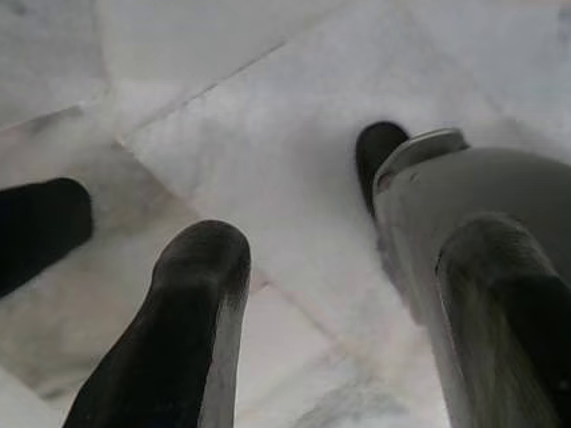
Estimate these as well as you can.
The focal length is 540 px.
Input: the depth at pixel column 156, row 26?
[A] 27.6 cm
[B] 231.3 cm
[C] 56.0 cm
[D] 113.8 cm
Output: C
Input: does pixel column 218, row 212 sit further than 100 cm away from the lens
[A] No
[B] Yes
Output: A
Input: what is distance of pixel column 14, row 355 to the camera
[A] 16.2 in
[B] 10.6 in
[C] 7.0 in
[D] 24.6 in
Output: D
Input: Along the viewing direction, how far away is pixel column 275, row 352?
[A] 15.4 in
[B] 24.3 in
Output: B
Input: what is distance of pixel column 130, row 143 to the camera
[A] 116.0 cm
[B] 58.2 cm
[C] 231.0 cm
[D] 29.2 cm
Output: B
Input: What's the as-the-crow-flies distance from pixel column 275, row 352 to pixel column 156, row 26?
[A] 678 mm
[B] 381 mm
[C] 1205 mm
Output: B
